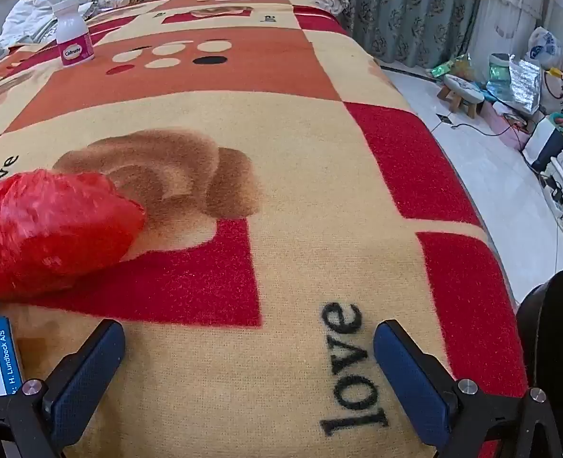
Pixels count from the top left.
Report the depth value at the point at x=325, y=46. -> 31.8 cm
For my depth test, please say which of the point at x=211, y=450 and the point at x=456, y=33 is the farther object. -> the point at x=456, y=33
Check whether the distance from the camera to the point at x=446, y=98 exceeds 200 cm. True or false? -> false
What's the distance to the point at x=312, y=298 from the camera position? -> 11.6 cm
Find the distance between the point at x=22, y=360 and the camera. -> 8.0 cm
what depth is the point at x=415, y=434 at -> 8.2 cm
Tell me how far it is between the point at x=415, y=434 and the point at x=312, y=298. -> 7.0 cm
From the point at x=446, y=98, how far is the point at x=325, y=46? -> 155.2 cm
